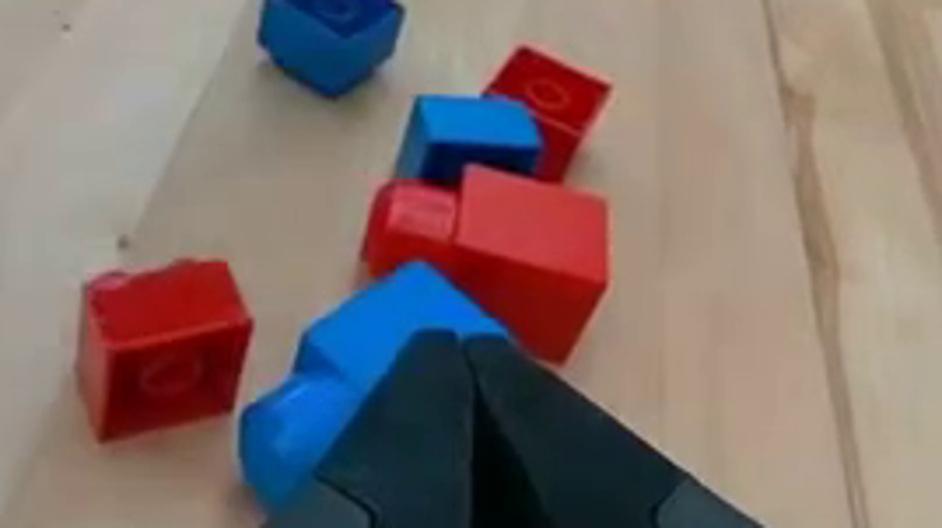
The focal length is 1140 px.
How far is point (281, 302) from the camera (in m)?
0.281
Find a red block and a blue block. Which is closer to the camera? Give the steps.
Red block: pixel (166, 337), depth ≈ 23.0 cm
Blue block: pixel (467, 127), depth ≈ 29.7 cm
Depths: 23.0 < 29.7
Closer: red block
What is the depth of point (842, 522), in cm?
27.0
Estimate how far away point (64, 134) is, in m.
0.308
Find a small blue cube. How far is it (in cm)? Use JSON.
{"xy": [327, 36], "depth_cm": 33.0}
